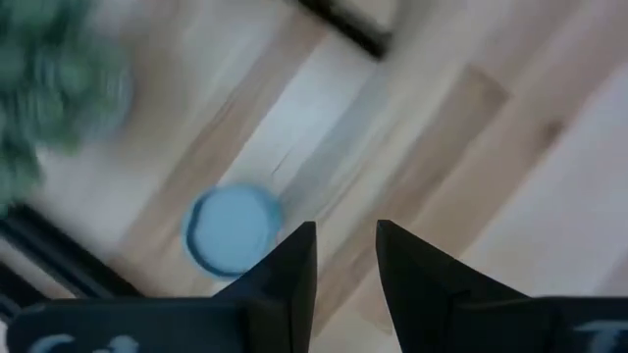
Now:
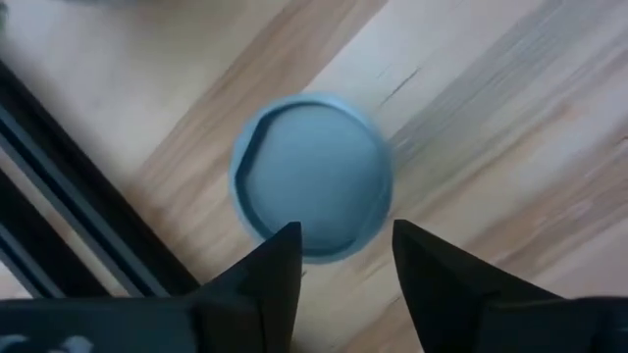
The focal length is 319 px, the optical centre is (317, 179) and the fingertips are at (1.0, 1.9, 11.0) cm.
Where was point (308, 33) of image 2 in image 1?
[220, 144]
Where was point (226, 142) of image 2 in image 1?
[176, 219]
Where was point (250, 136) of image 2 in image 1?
[191, 212]
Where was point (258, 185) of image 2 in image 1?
[200, 242]
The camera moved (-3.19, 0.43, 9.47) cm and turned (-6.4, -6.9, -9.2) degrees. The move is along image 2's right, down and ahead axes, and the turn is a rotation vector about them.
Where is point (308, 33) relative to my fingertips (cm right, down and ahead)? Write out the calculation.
Same point in image 1: (220, 144)
Lens distortion: small
Corrected for the turn = (220, 144) rotated by (6.4, 6.9, 9.2) degrees = (269, 97)
Parallax in y = 97 − 33 = 64 px
Pixels from centre = 97 − 179 = -82 px
Depth = (focal length × move down − pixels from centre × move ahead) ÷ parallax = (319 × 0.43 − (-82) × 9.47) ÷ 64 = (137.17 − (-776.54)) ÷ 64 = 913.71 ÷ 64 = 14.3 cm
Right of the camera = (x − centre x) × depth ÷ focal length = (308 − 317) × 14.3 ÷ 319 = -0.4 cm
Down from the camera = (y − centre y) × depth ÷ focal length = (33 − 179) × 14.3 ÷ 319 = -6.5 cm
Offset = (right, down, depth) − fingertips = (-0.4, -6.5, 14.3) − (1.0, 1.9, 11.0) = (-1.4, -8.4, 3.3) cm
Would closing now pinch that exact spot? no
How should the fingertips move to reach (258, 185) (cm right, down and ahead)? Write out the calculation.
Same point in image 1: (200, 242)
Lens distortion: small, but the parallax is too slight for a reliable depth
Depth by eye ≈ 13.5 cm
Right of the camera = (x − centre x) × depth ÷ focal length = (258 − 317) × 13.5 ÷ 319 = -2.5 cm
Down from the camera = (y − centre y) × depth ÷ focal length = (185 − 179) × 13.5 ÷ 319 = 0.3 cm
Offset = (right, down, depth) − fingertips = (-2.5, 0.3, 13.5) − (1.0, 1.9, 11.0) = (-3.5, -1.6, 2.5) cm
Would closing now pinch that exact spot? no
